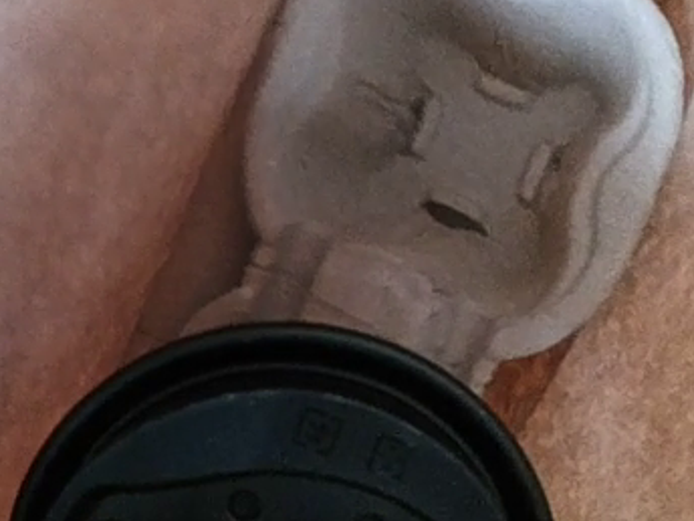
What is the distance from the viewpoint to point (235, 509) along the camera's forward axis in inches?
3.29

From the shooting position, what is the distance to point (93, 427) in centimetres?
9.0

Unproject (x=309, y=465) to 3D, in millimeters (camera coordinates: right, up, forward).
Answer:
(-4, -26, 86)

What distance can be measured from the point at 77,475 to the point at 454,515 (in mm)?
50

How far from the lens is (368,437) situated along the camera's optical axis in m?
0.087

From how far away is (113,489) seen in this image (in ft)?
0.272

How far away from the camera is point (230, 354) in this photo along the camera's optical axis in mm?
93

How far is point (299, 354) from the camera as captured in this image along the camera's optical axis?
95mm

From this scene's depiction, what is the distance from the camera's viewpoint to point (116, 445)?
0.278 ft

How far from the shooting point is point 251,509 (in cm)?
8.4

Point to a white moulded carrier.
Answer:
[471, 126]

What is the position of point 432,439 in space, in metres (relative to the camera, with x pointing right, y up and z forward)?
(0.011, -0.023, 0.088)
